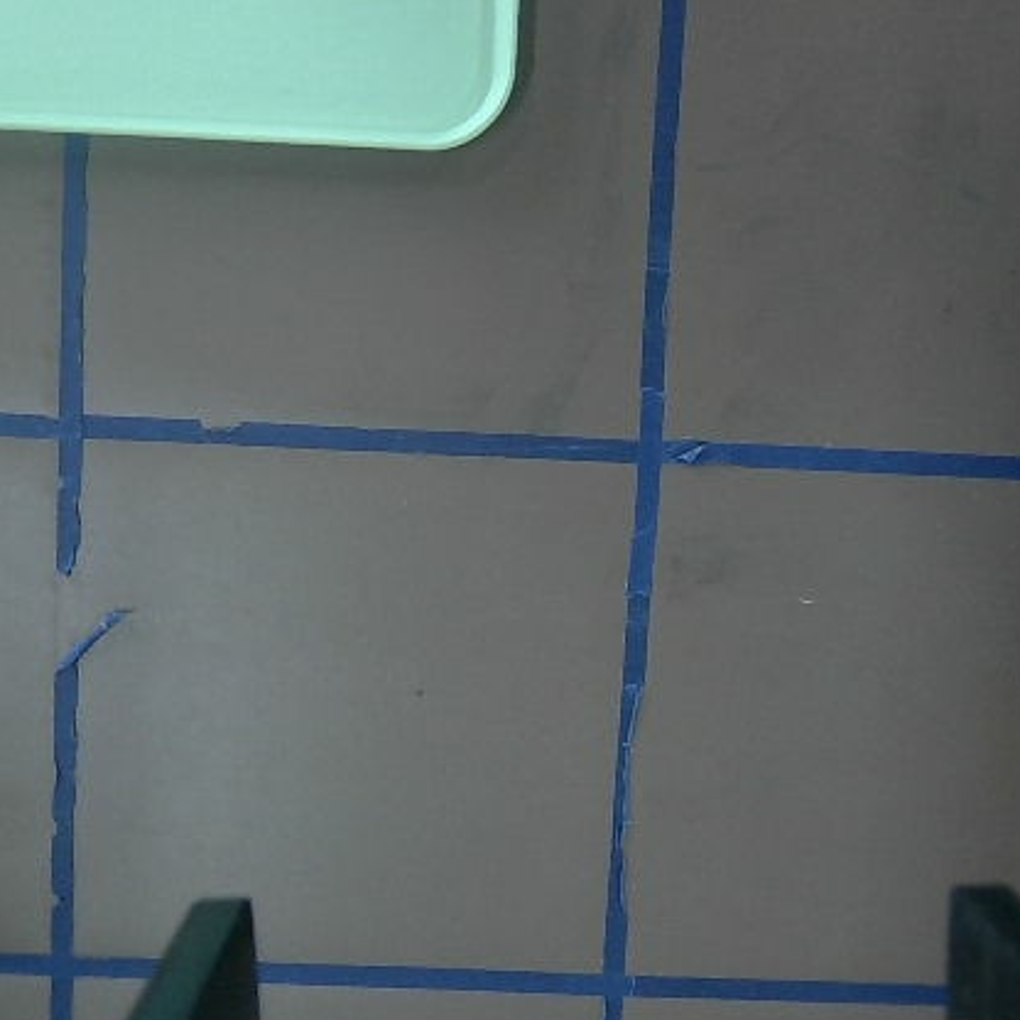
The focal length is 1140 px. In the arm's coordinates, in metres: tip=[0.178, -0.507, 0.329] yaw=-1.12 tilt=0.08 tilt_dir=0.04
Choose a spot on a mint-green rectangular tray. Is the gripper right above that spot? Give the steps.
Mint-green rectangular tray: at (256, 28)
Where the gripper would land: (522, 619)
Gap right in the picture ≈ -0.103 m
Gap up in the picture ≈ 0.244 m
Picture right, in the arm's axes = (cos(yaw), sin(yaw)) = (cos(-1.12), sin(-1.12)) = (0.436, -0.900)
Picture up, in the arm's axes = (-sin(yaw), cos(yaw)) = (0.900, 0.436)
Move = gap right × picture right + gap up × picture up = -0.103 × (0.436, -0.900) + 0.244 × (0.900, 0.436) = (0.175, 0.199) m
New position = tip + move = (0.178, -0.507) + (0.175, 0.199) = (0.353, -0.308) m
Length of the move = √(0.175² + 0.199²) = 0.265 m
Lined up (within 0.02 m)? 0.265 ≥ 0.02, so no
